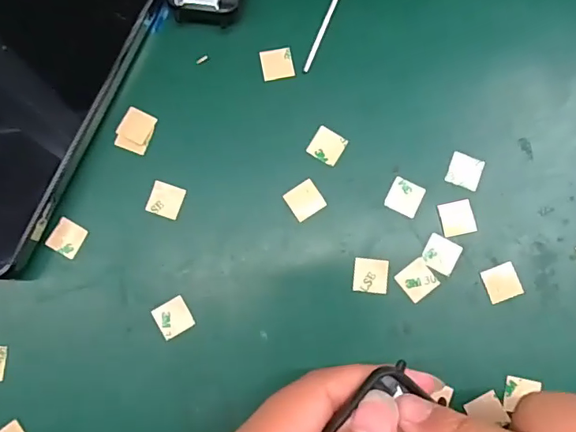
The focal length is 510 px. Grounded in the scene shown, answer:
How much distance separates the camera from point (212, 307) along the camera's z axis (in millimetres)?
231

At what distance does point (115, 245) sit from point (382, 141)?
0.447 ft

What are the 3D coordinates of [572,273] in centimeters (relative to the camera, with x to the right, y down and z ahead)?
(13.1, 2.7, 23.2)

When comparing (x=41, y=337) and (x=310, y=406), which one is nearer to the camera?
(x=310, y=406)

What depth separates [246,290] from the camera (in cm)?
23.2

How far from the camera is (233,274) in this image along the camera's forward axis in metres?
0.233

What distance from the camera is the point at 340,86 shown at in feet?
0.807

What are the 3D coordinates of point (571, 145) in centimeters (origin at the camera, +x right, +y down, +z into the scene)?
(13.5, -3.4, 24.0)

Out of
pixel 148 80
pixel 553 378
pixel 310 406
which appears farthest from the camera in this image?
pixel 148 80

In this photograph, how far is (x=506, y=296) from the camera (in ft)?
0.754

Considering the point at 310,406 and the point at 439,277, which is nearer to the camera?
the point at 310,406

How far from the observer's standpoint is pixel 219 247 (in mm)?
235

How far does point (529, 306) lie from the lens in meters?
0.230

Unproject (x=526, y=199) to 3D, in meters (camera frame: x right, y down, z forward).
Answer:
(0.112, -0.008, 0.237)

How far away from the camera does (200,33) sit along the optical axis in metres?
0.251

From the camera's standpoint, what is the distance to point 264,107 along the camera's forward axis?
9.72 inches

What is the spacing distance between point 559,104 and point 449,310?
0.113m

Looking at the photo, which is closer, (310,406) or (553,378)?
(310,406)

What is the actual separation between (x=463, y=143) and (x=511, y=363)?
0.340 ft

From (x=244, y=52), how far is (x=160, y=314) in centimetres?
13.3

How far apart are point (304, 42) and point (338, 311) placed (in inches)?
5.21

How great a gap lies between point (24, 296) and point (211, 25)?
158 mm

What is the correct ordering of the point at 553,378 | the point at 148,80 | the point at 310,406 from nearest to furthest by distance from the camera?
1. the point at 310,406
2. the point at 553,378
3. the point at 148,80
